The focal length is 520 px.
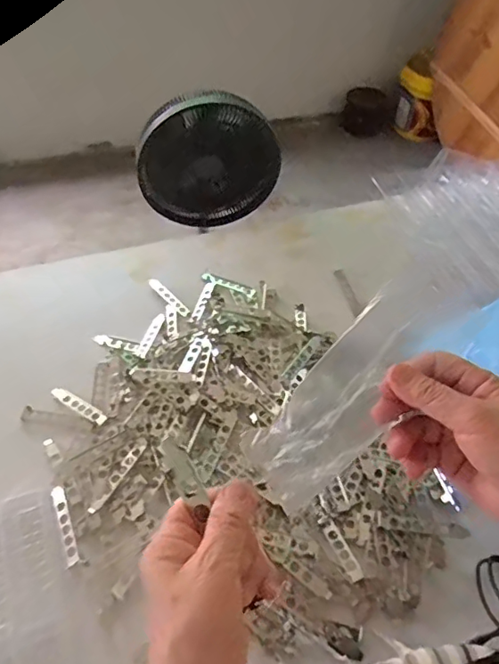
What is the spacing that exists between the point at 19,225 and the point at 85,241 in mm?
258

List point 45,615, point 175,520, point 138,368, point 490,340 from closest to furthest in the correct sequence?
point 175,520
point 45,615
point 490,340
point 138,368

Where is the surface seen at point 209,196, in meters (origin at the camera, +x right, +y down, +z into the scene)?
(-0.097, -0.332, 1.272)

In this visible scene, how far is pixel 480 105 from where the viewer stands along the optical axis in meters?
2.180

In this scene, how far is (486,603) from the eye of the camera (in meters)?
0.631

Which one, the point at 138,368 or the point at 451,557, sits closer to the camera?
the point at 451,557

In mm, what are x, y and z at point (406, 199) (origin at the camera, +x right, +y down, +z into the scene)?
(311, -262, 1029)

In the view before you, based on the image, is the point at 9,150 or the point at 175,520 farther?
the point at 9,150

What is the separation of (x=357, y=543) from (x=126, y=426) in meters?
0.363

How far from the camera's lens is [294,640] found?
0.610 metres

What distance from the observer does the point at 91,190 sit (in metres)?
2.224

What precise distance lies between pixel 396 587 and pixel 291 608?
0.135m

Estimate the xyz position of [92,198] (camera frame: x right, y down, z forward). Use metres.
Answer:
(-0.655, -0.558, 2.164)

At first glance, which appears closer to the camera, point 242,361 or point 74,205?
point 242,361

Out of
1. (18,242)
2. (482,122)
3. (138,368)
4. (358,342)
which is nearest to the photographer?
(138,368)

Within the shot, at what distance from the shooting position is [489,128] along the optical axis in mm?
2201

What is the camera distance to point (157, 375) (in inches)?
32.10

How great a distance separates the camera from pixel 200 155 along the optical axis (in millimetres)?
1193

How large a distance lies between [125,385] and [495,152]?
2081 mm

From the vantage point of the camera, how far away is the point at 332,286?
39.31 inches

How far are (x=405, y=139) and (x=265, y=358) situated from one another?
2.096 m

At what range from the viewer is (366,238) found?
39.75 inches

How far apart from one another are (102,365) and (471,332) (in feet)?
1.876
